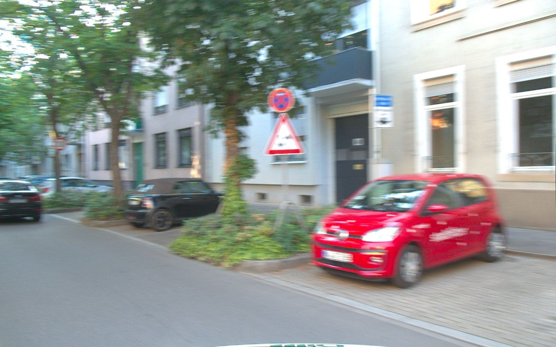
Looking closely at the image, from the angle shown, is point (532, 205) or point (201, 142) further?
point (201, 142)

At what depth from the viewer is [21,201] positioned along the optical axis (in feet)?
51.0

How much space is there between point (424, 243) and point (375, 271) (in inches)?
35.2

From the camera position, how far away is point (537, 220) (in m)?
10.4

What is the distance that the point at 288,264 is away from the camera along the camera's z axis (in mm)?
7770

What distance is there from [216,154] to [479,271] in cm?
1605

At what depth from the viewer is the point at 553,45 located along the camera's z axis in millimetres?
10141

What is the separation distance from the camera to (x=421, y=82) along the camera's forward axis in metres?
12.9

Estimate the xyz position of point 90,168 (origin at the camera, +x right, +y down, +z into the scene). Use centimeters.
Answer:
(-1604, -19, 3902)

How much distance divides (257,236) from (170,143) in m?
18.9

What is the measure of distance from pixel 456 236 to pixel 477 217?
655mm

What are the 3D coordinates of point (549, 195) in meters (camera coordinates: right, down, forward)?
(5.83, 0.51, 10.20)

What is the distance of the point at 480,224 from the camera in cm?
742

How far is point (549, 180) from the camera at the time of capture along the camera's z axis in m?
10.2

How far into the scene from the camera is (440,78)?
12.6 meters

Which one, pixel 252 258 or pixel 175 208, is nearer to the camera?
pixel 252 258

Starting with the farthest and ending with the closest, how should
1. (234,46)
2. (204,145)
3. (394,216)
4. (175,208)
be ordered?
(204,145) > (175,208) > (234,46) > (394,216)

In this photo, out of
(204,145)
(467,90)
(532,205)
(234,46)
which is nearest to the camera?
(234,46)

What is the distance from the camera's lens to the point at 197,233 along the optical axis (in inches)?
361

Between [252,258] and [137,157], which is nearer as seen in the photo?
[252,258]

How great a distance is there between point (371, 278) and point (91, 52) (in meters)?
10.4

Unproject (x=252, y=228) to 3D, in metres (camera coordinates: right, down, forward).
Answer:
(-0.54, 1.00, 8.47)

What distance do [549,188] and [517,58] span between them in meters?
2.92
